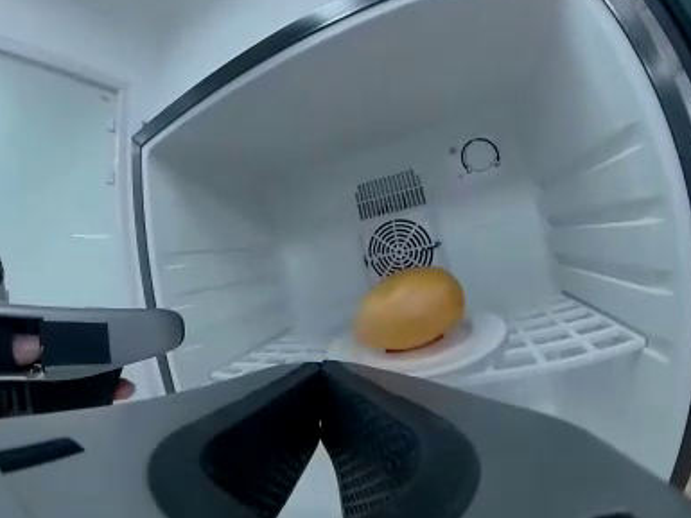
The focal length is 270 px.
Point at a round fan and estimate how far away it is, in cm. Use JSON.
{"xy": [402, 244], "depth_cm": 33.5}
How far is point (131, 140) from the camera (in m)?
0.250
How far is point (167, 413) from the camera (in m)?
0.059
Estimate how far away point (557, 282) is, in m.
0.251
